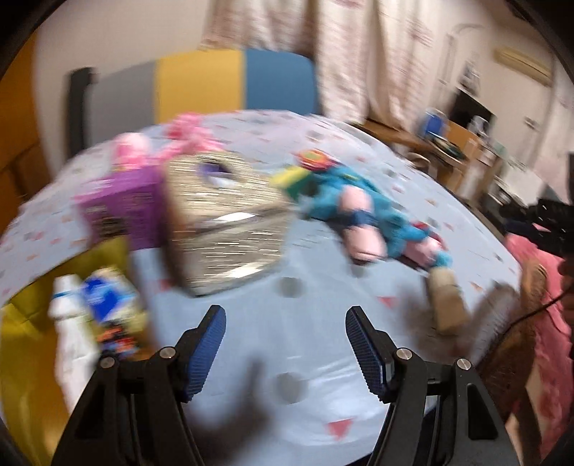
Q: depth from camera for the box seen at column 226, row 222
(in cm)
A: Approx. 18.4 centimeters.
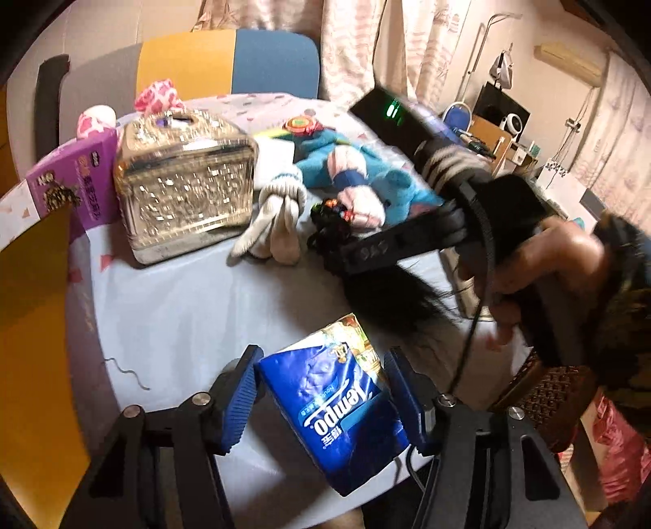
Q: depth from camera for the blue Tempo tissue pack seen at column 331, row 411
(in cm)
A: Approx. 9.1 centimeters.
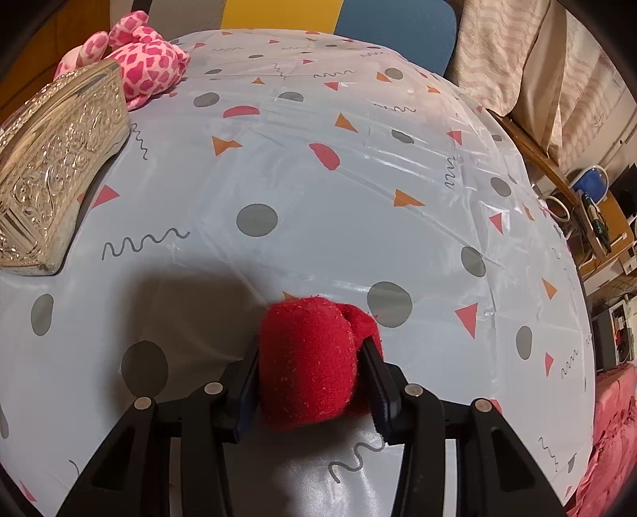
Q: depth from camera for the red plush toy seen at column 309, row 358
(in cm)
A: Approx. 8.7 centimeters.
